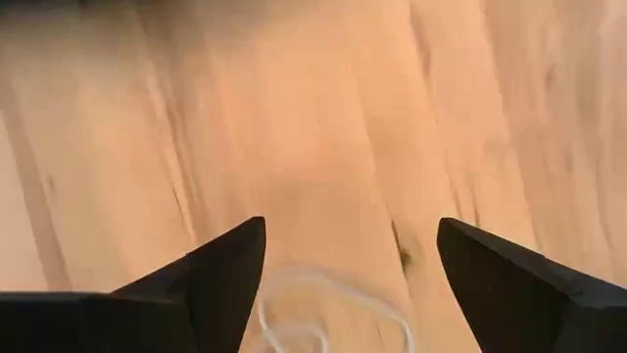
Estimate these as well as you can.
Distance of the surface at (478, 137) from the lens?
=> 8.4 inches
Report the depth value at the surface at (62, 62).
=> 8.3 inches
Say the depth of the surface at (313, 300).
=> 8.5 inches
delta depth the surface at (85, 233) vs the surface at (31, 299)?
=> 7.1 inches
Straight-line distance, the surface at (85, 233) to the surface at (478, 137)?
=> 10.9 inches
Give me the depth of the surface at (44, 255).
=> 8.5 inches
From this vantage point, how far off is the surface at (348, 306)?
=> 8.6 inches
